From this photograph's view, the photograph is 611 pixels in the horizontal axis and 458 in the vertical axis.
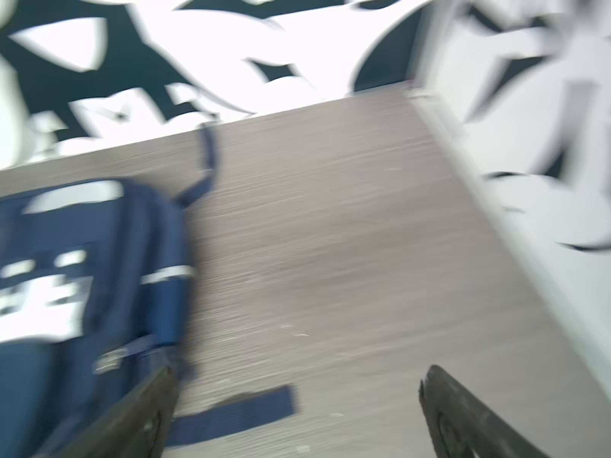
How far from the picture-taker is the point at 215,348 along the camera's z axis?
0.295 m

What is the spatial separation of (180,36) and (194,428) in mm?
499

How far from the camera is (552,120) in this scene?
1.050 feet

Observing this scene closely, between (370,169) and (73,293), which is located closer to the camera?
(73,293)

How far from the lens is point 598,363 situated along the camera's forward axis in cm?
25.5

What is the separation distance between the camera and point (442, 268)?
1.041ft

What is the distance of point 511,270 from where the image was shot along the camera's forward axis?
1.011ft

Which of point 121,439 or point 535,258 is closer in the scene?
point 121,439

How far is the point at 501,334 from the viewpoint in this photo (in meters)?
0.275

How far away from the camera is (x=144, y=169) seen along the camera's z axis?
465 millimetres

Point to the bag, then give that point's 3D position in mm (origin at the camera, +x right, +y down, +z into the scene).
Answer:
[68,230], at (-285, 1, 307)

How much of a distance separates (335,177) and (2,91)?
552mm

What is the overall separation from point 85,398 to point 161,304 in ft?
0.294

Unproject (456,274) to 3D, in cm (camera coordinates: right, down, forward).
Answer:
(18.3, 5.2, 31.2)

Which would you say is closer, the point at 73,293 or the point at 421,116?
the point at 73,293

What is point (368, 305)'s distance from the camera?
30.2 cm

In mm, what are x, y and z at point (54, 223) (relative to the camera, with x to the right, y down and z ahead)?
(-308, -7, 312)

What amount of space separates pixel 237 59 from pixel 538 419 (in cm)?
58.6
